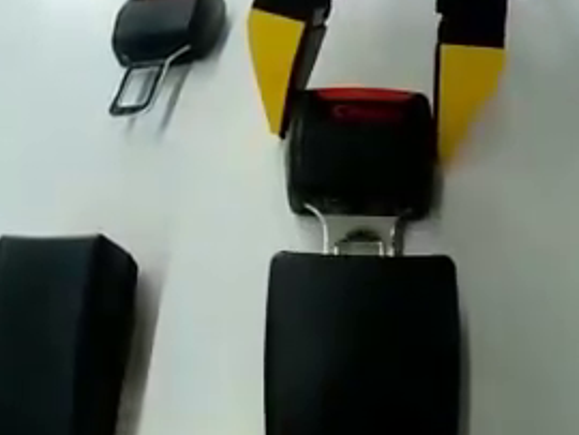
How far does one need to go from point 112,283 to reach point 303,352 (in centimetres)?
6.7

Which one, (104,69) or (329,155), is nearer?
(329,155)

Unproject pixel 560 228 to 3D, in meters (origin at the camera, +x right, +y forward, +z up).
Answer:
(0.100, 0.147, -0.003)

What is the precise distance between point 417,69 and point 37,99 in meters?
0.198

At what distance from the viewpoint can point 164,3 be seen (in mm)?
203

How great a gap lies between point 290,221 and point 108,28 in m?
0.177

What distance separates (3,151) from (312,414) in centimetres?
20.3

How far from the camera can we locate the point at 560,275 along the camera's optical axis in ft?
0.454

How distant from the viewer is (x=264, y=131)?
0.183 metres

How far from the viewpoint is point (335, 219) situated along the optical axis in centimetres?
14.9

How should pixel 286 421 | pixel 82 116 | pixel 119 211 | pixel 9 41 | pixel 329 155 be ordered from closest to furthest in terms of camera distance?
pixel 286 421 < pixel 329 155 < pixel 119 211 < pixel 82 116 < pixel 9 41

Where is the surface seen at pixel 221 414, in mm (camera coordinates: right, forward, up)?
(-22, 131, -60)

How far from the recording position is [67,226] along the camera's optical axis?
173 mm

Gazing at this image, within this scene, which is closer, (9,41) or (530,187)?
(530,187)

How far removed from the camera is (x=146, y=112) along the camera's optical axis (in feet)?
0.647

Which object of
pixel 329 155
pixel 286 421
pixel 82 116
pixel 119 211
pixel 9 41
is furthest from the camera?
pixel 9 41

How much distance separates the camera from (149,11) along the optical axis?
0.203m

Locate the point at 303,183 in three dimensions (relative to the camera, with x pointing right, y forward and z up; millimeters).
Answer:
(4, 149, 11)

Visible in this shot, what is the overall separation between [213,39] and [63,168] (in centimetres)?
9.4

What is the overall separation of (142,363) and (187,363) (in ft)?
0.054

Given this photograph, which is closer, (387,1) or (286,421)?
(286,421)

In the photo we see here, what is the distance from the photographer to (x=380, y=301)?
112 mm

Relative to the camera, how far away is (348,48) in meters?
0.204
